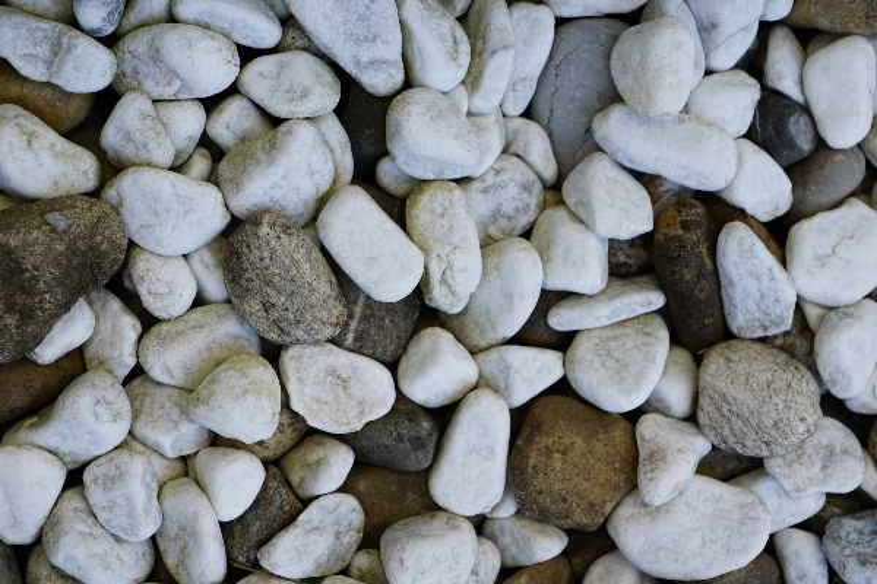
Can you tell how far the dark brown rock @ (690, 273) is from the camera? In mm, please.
Around 454 millimetres.
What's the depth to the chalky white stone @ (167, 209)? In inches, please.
Roughly 16.9 inches.
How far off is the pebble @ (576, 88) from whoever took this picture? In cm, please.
The pebble @ (576, 88) sits about 47.2 centimetres away.
